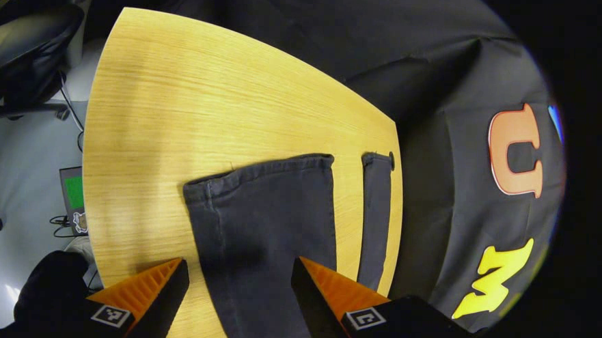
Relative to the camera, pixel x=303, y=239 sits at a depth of 8 inches.
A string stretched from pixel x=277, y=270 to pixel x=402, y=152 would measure 26 inches.
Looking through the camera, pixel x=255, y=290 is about 6 inches away.
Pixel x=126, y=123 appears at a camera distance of 4 inches.
